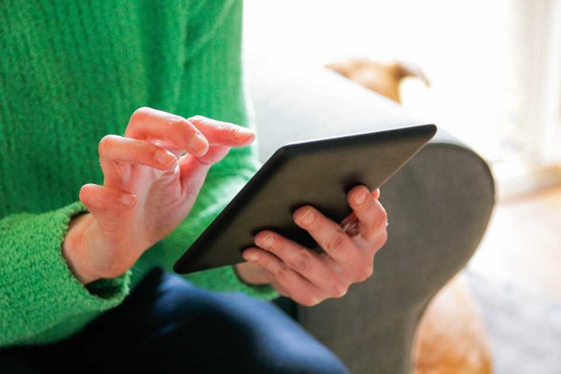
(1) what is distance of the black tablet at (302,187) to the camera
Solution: 699 mm
